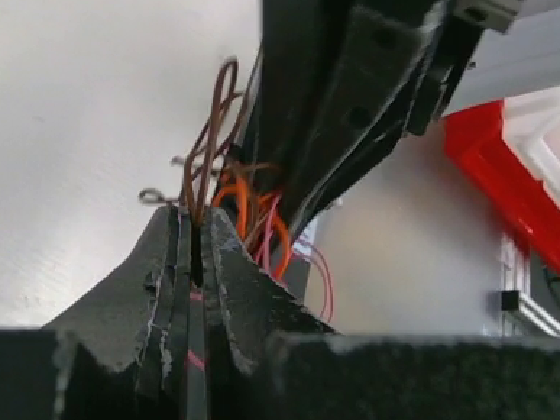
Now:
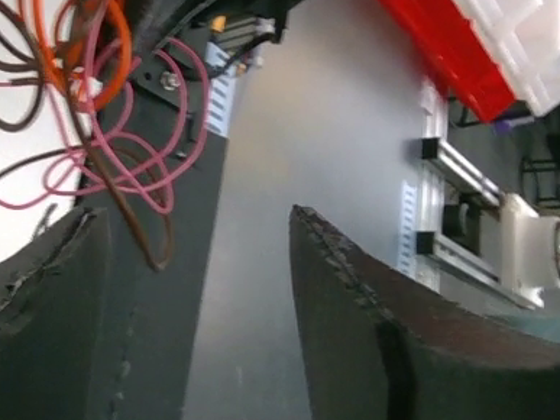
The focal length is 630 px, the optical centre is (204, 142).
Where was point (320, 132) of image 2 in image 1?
[396, 270]
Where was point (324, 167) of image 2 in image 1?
[400, 302]
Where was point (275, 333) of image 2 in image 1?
out of view
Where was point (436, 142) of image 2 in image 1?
[516, 295]
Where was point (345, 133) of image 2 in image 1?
[421, 275]
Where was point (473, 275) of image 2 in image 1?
out of view
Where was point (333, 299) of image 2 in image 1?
on the gripper
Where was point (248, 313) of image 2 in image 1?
out of view
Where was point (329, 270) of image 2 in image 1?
on the gripper
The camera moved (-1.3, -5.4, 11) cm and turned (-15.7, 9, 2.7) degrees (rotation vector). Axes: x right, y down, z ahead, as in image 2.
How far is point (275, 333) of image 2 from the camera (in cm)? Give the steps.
Match in image 1: out of view, so can't triangulate
Estimated depth ~ 55.0 cm
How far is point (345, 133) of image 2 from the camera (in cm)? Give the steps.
Match in image 1: (421, 275)
Lens distortion: small
Without the rotation = (421, 275) rotated by (15.7, -9, -2.7) degrees = (314, 91)
Disparity in y = 91 - 133 = -42 px
Pixels from centre = 91 - 142 = -51 px
Depth = (focal length * move down - pixels from centre * move ahead) / disparity = (630 * (-5.4) - (-51) * 11) / (-42) = (-3402 - (-561)) / (-42) = -2841 / (-42) = 67.6 cm
